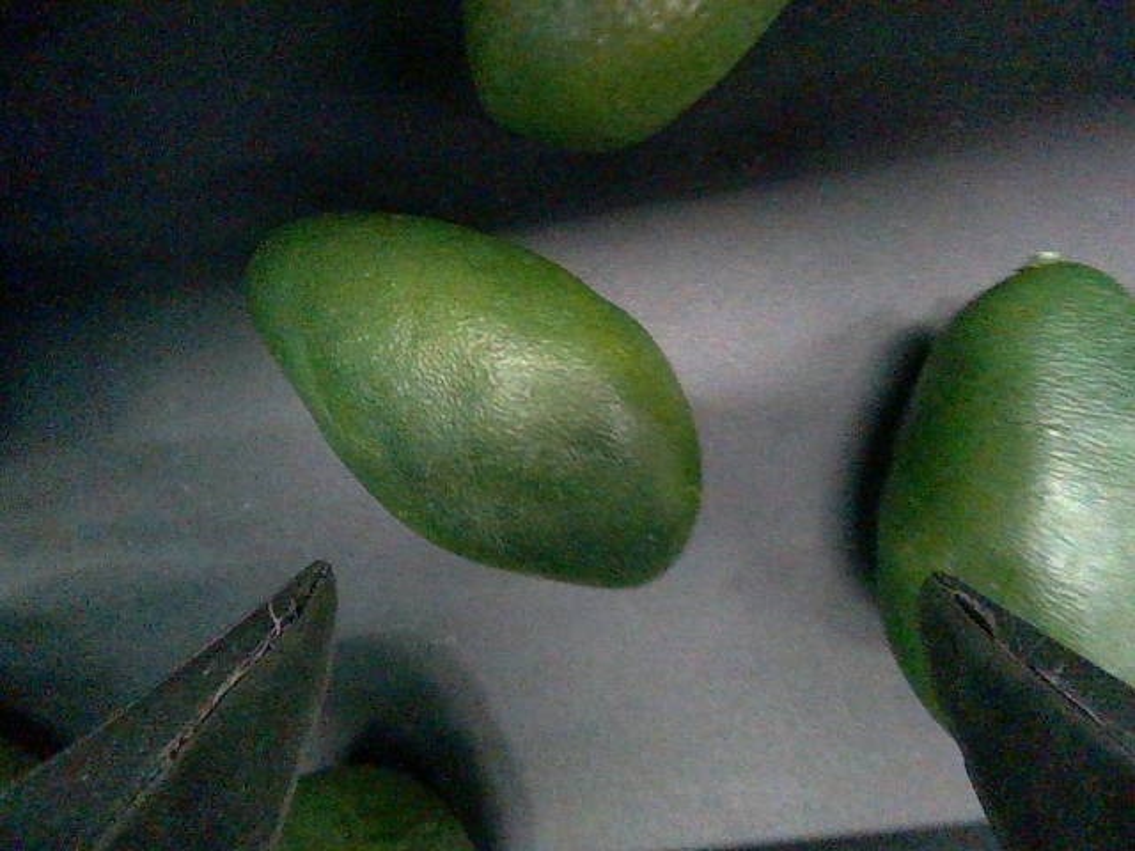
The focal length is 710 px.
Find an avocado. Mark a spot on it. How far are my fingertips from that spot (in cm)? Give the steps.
Where the fingertips would meet: at (623, 592), depth ≈ 10.0 cm
Avocado: at (481, 398), depth ≈ 11.1 cm
Ahead = object depth - fingertip depth = 11.1 - 10.0 = 1.1 cm
Right of the fingertips ≈ -2.1 cm
Down from the fingertips ≈ -2.8 cm
Straight-line distance = √(ahead² + right² + down²) = √(1.1² + (-2.1)² + (-2.8)²) = 3.7 cm
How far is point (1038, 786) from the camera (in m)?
0.078
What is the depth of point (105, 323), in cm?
17.1
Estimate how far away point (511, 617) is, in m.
0.174
